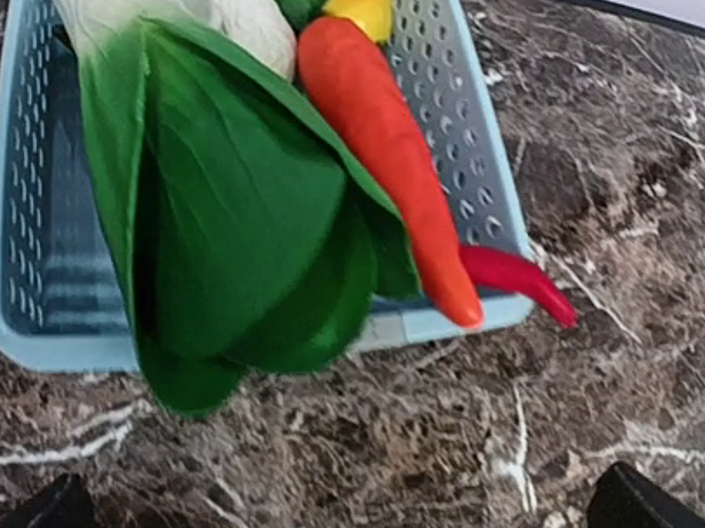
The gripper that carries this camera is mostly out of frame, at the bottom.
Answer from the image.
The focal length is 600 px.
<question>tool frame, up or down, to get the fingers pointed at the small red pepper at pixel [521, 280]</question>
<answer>down</answer>
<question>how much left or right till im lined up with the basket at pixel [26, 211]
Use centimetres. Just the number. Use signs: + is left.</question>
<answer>12.6</answer>
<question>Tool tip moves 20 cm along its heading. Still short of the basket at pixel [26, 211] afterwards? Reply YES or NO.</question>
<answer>NO</answer>
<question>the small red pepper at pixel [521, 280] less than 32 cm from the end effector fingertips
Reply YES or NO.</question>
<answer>YES</answer>
